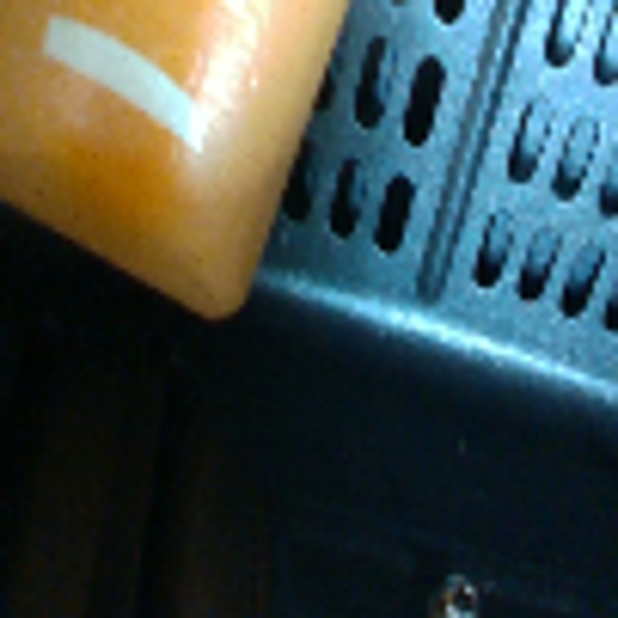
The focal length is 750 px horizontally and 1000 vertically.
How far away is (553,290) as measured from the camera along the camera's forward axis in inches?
7.18

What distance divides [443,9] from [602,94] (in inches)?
1.45

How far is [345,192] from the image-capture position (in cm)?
17.8

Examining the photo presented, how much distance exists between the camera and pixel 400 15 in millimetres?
160

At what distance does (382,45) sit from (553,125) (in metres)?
0.040

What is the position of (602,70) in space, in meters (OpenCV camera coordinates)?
(0.064, -0.039, 0.168)

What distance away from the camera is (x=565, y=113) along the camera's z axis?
167mm

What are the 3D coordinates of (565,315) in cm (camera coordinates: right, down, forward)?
(6.2, 0.1, 18.4)

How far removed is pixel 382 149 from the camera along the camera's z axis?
0.557 feet

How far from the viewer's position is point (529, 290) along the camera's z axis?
18.3 centimetres

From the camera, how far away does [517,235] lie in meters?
0.177

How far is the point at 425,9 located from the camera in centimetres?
16.0

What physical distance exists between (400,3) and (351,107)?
19mm
